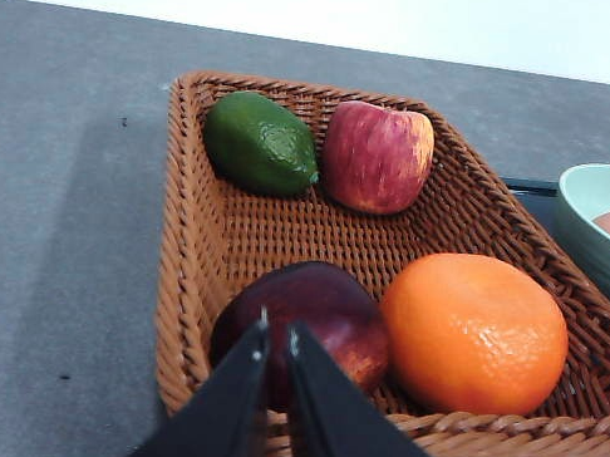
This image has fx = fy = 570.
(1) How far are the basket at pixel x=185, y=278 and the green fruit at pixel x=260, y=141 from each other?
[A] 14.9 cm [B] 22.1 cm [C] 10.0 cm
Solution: A
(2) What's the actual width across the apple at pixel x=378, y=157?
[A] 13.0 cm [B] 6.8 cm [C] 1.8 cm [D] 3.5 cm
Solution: B
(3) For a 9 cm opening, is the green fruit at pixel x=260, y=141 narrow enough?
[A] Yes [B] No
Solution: A
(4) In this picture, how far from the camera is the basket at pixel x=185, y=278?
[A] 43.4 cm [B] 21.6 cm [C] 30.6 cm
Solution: B
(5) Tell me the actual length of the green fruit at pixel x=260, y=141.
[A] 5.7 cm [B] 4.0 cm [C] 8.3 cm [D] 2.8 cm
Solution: C
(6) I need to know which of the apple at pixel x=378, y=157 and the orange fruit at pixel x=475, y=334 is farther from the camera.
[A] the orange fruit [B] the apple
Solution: B
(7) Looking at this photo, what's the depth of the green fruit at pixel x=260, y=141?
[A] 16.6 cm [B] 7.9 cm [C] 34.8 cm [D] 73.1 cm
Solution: C
